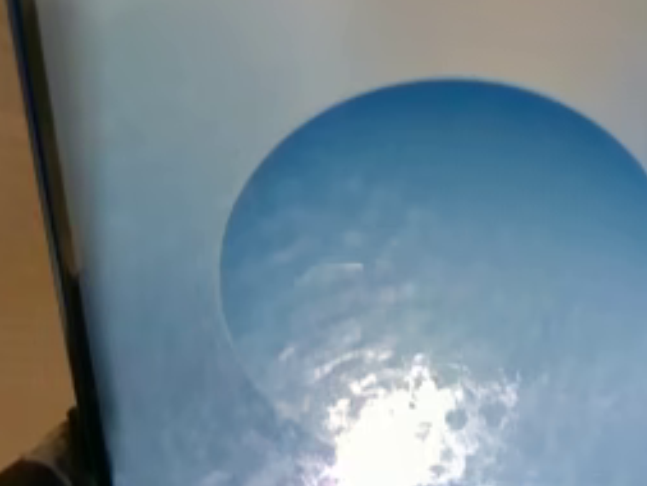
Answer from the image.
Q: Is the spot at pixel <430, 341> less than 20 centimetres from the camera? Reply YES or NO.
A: YES
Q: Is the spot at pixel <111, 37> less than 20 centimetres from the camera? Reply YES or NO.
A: YES
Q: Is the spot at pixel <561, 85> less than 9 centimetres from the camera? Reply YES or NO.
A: YES
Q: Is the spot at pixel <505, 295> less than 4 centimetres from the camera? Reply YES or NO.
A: NO
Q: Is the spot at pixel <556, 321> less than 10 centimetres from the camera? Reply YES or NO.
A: YES
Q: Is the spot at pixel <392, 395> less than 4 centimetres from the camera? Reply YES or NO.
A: NO
